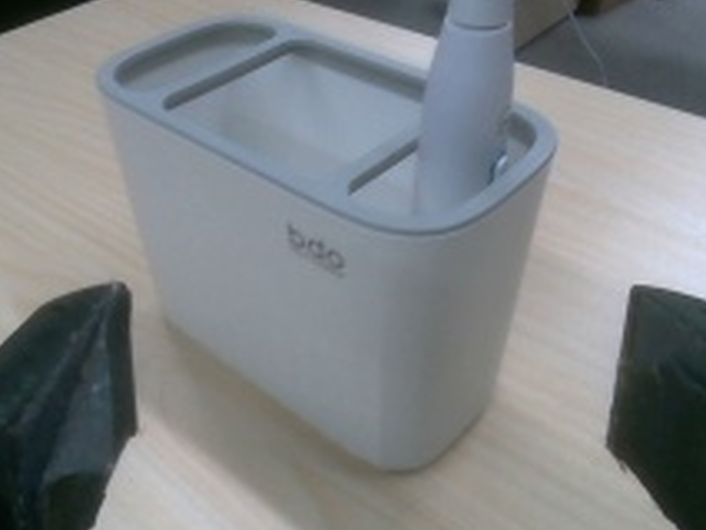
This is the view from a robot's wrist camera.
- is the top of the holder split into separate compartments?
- Yes, the top is divided into separate compartments.
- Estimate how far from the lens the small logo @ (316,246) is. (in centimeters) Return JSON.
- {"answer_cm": 19.8}
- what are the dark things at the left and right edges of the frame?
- the gripper's fingers
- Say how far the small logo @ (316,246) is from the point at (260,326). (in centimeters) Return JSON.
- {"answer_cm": 6.1}
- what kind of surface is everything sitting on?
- light wood-grain tabletop
